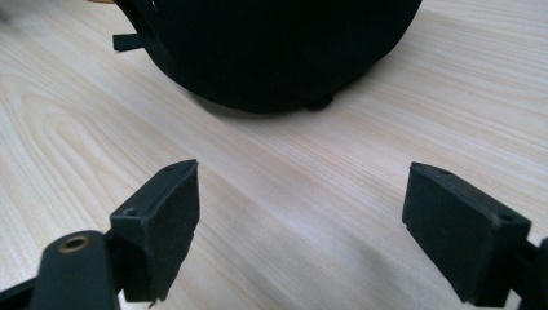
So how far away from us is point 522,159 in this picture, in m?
roughly 0.135 m

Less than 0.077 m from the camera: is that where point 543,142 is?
nope

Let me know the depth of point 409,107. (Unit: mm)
roughly 163 mm

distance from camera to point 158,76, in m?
roughly 0.201 m

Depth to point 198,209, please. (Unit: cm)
roughly 9.2 cm

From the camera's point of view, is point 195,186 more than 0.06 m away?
yep

